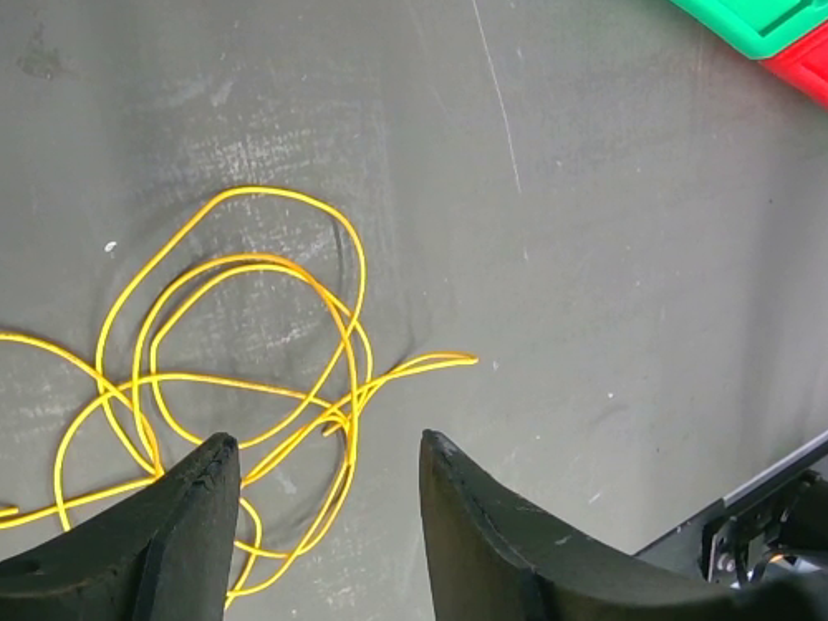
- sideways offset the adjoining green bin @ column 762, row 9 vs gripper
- 17.8 cm right
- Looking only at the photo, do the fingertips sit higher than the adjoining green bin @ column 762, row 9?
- no
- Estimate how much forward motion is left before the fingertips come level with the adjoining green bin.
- 20.3 cm
